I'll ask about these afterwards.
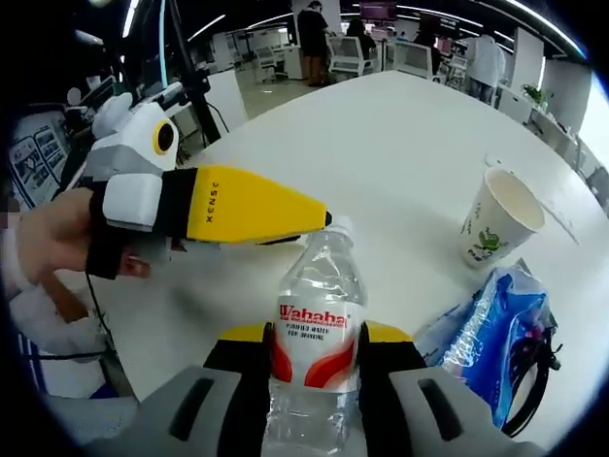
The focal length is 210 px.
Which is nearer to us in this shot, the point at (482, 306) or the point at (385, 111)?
point at (482, 306)

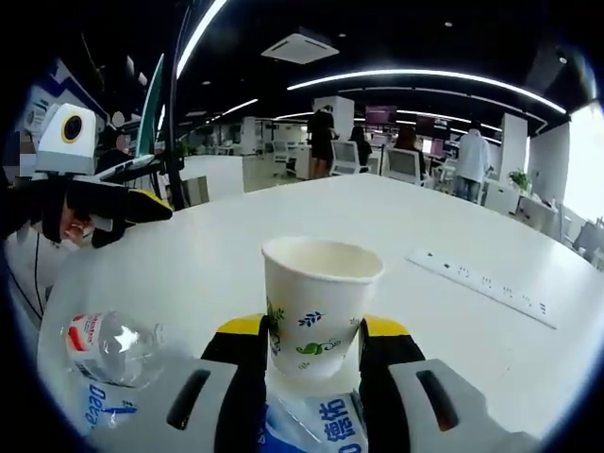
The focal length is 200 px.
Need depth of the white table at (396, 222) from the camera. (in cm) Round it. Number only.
38

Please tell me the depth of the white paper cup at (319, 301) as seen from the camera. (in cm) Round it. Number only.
8

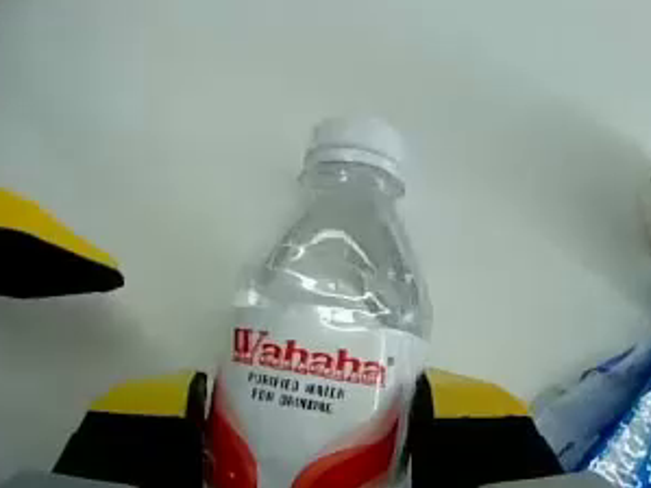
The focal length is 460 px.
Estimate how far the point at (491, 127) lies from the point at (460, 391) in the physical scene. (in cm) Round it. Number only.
13

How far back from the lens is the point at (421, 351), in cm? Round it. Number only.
10

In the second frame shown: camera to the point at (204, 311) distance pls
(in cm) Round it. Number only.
16

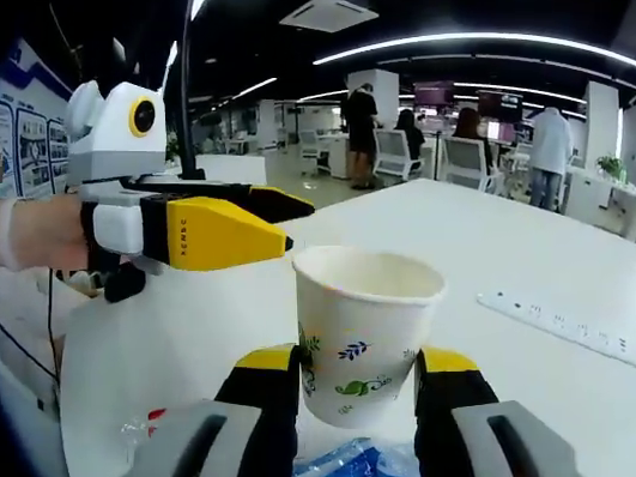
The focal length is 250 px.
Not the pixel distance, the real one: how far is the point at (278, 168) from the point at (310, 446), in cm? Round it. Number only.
503

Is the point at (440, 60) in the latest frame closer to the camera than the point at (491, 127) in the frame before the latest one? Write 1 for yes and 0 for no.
0

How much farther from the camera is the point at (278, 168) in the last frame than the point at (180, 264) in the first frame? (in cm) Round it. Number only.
468

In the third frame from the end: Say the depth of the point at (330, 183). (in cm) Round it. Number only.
67

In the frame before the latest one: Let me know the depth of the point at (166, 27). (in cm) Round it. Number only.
21

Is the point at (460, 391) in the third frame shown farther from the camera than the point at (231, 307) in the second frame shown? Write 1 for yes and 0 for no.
0

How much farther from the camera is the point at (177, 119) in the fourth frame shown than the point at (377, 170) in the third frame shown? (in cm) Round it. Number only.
34

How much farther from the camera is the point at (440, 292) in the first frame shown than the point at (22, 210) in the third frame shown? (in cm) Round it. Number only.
3

